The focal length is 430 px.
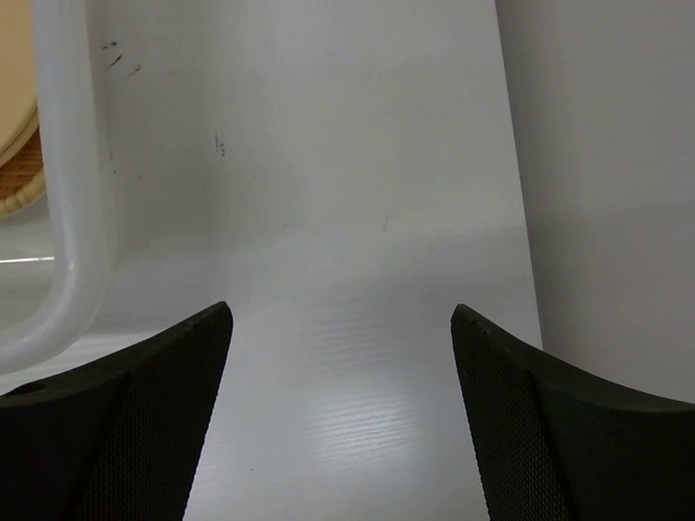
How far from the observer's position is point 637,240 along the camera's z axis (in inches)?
11.01

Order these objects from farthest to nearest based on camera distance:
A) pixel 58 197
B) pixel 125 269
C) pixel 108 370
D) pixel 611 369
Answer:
1. pixel 611 369
2. pixel 125 269
3. pixel 58 197
4. pixel 108 370

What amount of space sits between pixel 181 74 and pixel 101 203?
0.534 ft

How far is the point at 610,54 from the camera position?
0.277 metres

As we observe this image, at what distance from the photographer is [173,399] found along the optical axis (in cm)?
10.7

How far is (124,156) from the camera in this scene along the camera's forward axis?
0.293 meters

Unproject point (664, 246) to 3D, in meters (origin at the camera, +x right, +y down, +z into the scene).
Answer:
(0.199, -0.009, 0.261)

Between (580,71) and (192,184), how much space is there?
289 millimetres

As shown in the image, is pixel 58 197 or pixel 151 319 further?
pixel 151 319

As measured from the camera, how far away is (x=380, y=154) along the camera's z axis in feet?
1.067

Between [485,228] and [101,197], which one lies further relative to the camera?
[485,228]

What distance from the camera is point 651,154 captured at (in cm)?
26.1

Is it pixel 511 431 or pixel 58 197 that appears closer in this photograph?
pixel 511 431

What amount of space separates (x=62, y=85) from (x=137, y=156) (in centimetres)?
12.8

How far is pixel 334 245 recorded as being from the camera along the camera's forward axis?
318 mm

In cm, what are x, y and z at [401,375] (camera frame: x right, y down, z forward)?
(4.1, 8.7, 32.5)

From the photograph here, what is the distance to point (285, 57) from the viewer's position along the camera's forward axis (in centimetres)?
31.4

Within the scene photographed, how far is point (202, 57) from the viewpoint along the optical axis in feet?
0.995

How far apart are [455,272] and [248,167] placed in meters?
0.174

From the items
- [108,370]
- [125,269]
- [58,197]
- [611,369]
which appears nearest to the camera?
[108,370]

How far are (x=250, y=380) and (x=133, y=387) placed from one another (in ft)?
0.743

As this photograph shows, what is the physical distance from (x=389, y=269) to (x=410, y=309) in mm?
35

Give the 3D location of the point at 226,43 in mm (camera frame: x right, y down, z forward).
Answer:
(-86, -156, 306)
